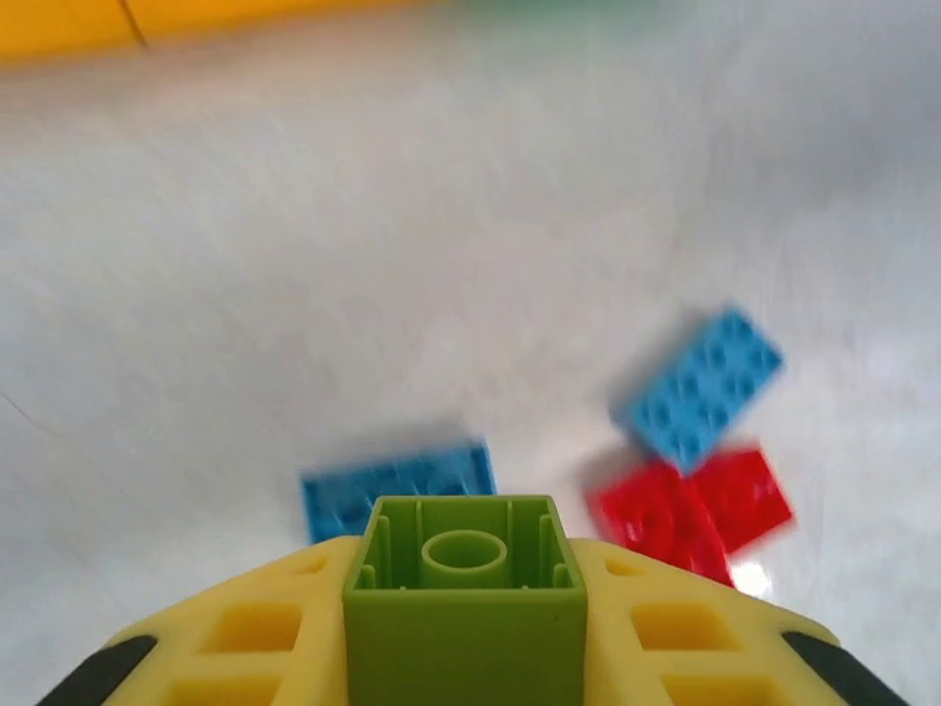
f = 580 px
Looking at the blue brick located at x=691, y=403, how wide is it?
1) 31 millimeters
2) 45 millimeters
1
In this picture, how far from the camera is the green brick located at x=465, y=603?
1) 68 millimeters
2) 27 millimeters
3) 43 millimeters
1
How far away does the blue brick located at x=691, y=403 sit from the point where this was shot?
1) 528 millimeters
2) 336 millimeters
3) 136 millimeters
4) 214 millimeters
4
